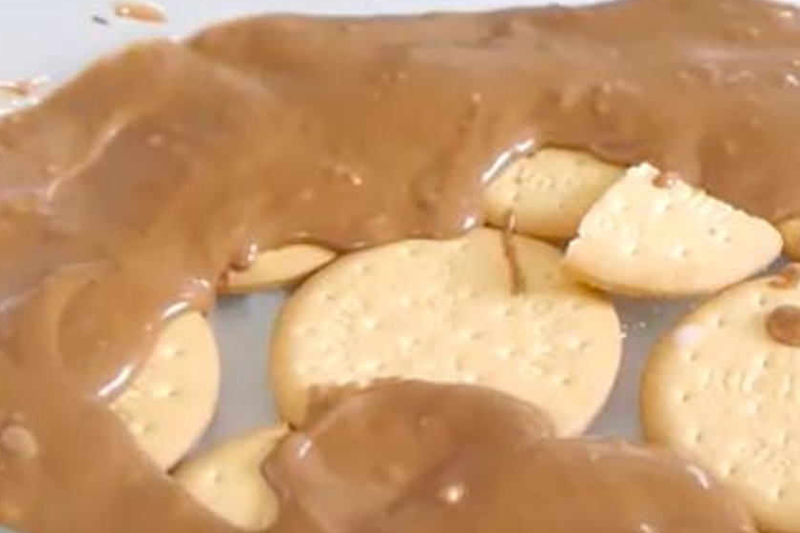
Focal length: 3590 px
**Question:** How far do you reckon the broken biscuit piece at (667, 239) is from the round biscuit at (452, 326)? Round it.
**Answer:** 2 inches

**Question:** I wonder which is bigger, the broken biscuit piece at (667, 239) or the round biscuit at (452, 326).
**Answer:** The round biscuit

